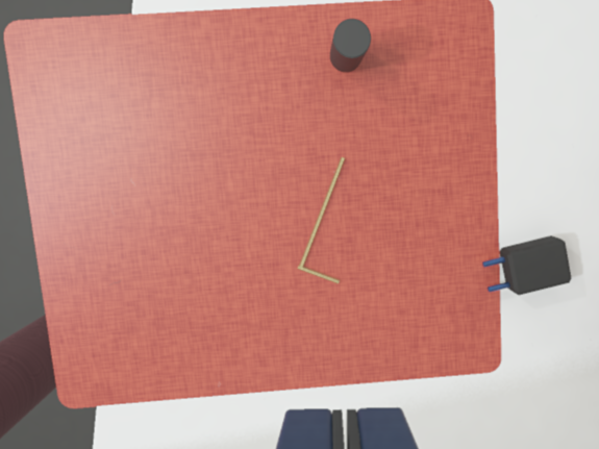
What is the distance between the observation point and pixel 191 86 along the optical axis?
371mm

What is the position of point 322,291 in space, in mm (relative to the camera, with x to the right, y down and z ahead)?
(17, 49, 388)

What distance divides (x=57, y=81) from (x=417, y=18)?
24.8 centimetres

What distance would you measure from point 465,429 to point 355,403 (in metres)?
0.088

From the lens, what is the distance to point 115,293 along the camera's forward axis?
1.283 ft

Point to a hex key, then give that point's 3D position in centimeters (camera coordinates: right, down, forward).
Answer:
(317, 225), at (1.3, 0.1, 37.9)

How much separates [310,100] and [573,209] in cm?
20.7

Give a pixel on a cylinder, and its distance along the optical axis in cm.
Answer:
(349, 45), 31.0 cm

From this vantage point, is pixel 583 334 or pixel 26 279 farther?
pixel 26 279

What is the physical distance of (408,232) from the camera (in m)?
0.381

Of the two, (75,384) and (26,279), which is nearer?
(75,384)

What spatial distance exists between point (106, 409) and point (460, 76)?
35.3cm

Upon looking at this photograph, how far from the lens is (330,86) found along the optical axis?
36.9 centimetres

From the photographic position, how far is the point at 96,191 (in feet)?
1.253

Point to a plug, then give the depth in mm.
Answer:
(532, 266), 361 mm

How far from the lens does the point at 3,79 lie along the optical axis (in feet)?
3.805

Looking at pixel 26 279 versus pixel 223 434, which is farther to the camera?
pixel 26 279

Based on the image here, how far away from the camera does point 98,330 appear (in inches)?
15.55

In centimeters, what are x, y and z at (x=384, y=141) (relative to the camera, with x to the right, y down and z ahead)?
(6.1, -5.9, 37.3)

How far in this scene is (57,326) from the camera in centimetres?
39.5
